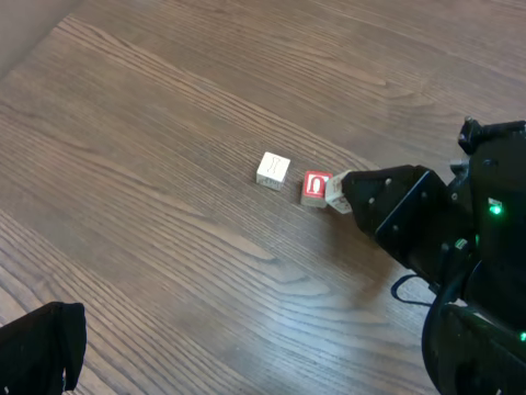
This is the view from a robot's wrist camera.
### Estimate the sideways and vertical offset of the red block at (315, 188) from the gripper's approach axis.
0.074m right, then 0.089m down.

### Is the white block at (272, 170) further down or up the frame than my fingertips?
Up.

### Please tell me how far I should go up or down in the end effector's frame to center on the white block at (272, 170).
0.076m down.

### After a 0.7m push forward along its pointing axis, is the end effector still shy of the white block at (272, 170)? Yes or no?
No.

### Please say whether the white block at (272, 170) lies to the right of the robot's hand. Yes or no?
Yes.

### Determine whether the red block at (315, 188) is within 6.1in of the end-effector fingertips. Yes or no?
No.

